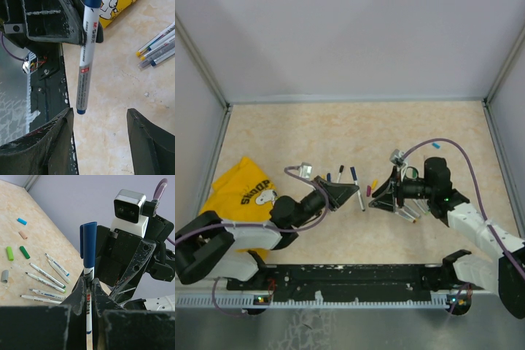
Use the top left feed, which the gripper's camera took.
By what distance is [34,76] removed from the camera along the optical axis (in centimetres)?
52.6

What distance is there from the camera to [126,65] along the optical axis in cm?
36.4

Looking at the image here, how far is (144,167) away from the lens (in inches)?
3.41

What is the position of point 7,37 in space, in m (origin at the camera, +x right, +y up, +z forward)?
(-0.186, 0.117, 0.443)

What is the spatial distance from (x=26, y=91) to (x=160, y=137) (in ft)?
1.58

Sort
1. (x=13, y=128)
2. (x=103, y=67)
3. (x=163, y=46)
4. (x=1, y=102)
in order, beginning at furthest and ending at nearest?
(x=1, y=102), (x=13, y=128), (x=103, y=67), (x=163, y=46)

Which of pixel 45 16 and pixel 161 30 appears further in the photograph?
pixel 161 30

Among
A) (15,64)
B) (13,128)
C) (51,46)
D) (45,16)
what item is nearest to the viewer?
(45,16)

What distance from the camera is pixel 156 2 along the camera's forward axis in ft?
1.27

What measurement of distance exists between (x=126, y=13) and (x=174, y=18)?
4.87 inches

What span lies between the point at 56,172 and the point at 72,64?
382 millimetres

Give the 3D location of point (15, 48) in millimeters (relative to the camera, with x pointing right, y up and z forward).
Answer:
(-255, 138, 672)

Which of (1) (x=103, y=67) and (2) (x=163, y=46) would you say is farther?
(1) (x=103, y=67)

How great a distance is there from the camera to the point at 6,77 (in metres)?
0.61

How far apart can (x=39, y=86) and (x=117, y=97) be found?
23.3 centimetres

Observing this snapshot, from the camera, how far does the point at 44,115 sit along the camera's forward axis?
43.3cm

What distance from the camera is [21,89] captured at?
0.54m

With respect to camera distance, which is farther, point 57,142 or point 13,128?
point 13,128

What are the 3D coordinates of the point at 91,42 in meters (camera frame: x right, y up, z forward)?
(0.003, 0.032, 0.129)

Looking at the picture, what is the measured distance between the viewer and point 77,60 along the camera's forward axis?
0.46m

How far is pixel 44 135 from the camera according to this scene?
9.1cm

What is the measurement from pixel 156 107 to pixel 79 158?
16.8 centimetres

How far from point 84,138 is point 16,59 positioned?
1.349 ft
